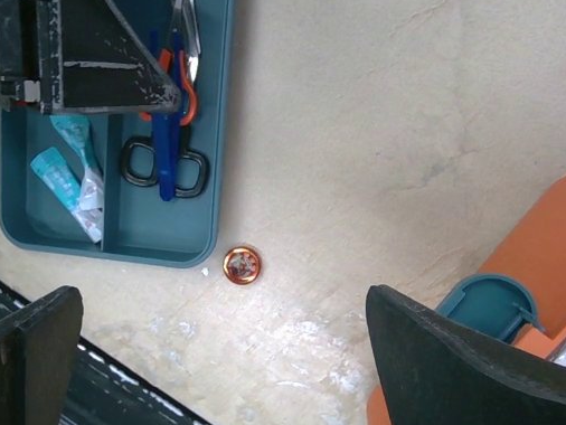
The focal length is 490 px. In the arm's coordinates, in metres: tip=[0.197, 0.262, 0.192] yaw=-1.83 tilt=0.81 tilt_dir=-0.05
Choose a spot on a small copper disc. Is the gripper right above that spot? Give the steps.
Small copper disc: pixel (241, 264)
Spot straight below the gripper: (284, 237)
Error right in the picture ≈ -0.029 m
Error up in the picture ≈ -0.019 m
Picture right, in the arm's axes = (cos(yaw), sin(yaw)) = (cos(-1.83), sin(-1.83)) = (-0.256, -0.967)
Picture up, in the arm's axes = (-sin(yaw), cos(yaw)) = (0.967, -0.256)
Move = error right × picture right + error up × picture up = -0.029 × (-0.256, -0.967) + (-0.019) × (0.967, -0.256) = (-0.011, 0.033) m
New position = tip + move = (0.197, 0.262) + (-0.011, 0.033) = (0.186, 0.295) m
Length of the move = √((-0.011)² + 0.033²) = 0.035 m
Lined up (within 0.02 m)? 0.035 ≥ 0.02, so no
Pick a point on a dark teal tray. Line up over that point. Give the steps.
Dark teal tray: pixel (158, 232)
Spot straight below the gripper: (284, 237)
Error right in the picture ≈ -0.090 m
Error up in the picture ≈ 0.002 m
Picture right, in the arm's axes = (cos(yaw), sin(yaw)) = (cos(-1.83), sin(-1.83)) = (-0.256, -0.967)
Picture up, in the arm's axes = (-sin(yaw), cos(yaw)) = (0.967, -0.256)
Move = error right × picture right + error up × picture up = -0.090 × (-0.256, -0.967) + 0.002 × (0.967, -0.256) = (0.025, 0.087) m
New position = tip + move = (0.197, 0.262) + (0.025, 0.087) = (0.222, 0.349) m
Length of the move = √(0.025² + 0.087²) = 0.091 m
Lined up before the move (within 0.02 m)? 0.091 ≥ 0.02, so no
